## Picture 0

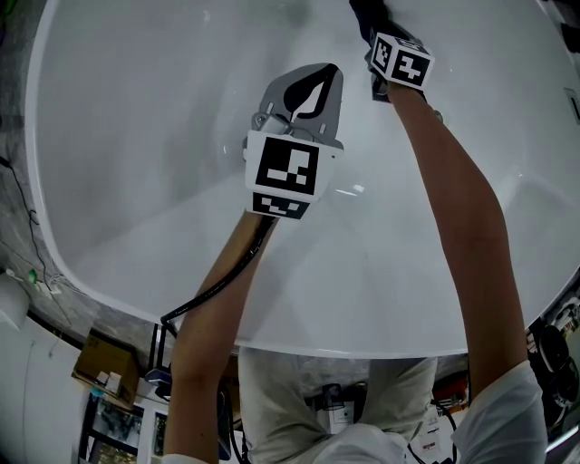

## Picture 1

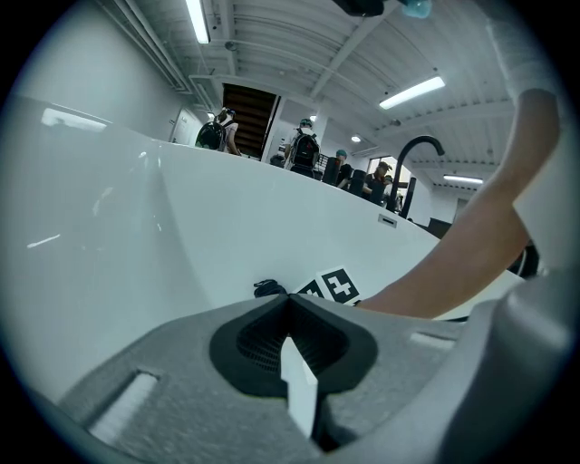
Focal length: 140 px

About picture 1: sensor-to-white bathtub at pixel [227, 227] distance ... 0.299 meters
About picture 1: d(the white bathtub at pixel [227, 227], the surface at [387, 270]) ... 0.575 meters
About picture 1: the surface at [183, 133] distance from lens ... 2.996 meters
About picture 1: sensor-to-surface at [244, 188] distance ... 0.299 meters
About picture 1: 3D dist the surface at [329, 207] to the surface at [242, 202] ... 0.224 meters
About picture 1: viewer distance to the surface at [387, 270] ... 0.462 meters
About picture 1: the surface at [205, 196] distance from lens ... 0.276 meters
